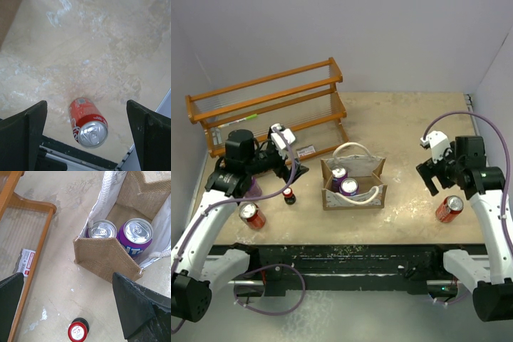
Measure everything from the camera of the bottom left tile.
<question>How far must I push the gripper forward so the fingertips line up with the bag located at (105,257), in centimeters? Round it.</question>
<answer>11 centimeters</answer>
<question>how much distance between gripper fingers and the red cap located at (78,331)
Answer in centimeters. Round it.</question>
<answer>17 centimeters</answer>
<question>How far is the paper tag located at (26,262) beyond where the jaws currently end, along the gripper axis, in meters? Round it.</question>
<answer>0.15 meters</answer>
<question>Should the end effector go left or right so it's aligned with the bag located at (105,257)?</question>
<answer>Right</answer>
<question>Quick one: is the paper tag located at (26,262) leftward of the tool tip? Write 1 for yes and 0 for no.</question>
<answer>1</answer>
